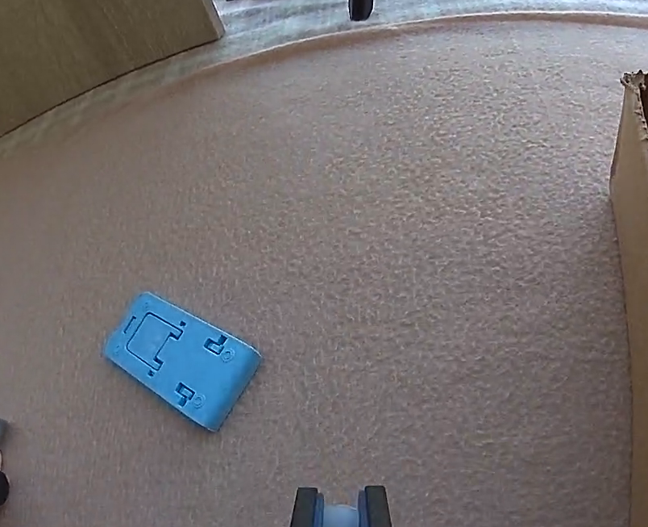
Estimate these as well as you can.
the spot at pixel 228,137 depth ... 27.6 cm
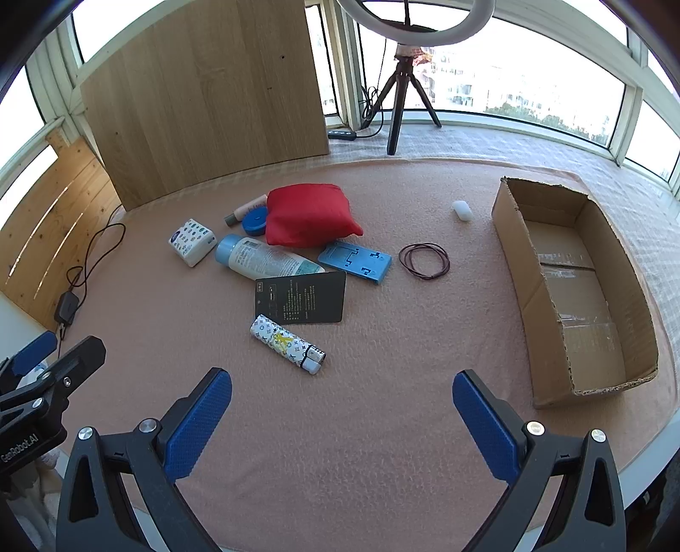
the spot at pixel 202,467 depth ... 18.3 cm
